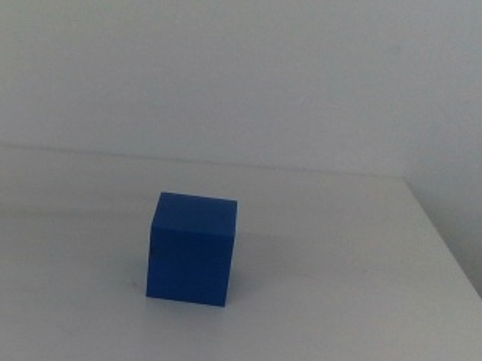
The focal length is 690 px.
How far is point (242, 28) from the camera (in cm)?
59.3
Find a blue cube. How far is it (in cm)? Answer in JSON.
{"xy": [193, 248], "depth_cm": 42.1}
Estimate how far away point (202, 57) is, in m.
0.606
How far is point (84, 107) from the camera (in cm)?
63.3
